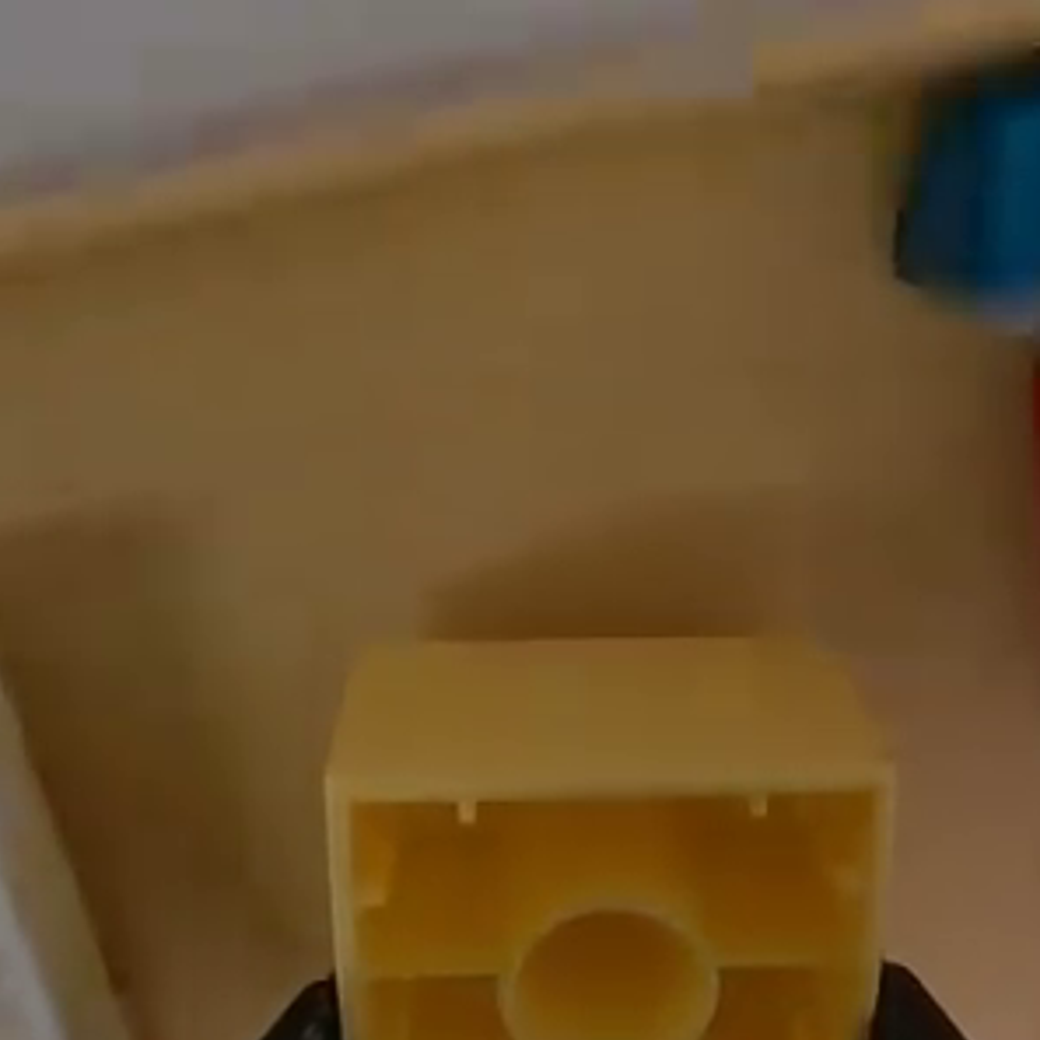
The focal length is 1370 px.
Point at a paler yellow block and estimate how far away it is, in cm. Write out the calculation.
Pixel: (611, 845)
Edge pixels: (344, 1013), (866, 1013)
Size in the image = 866 - 344 = 522 px
Actual size ≈ 3.2 cm
Distance from the camera = focal length · actual size / size in the image = 1370 · 3.2 / 522 = 8.4 cm
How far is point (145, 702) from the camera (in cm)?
10.0
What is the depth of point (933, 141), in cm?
8.9
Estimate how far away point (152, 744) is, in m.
0.101
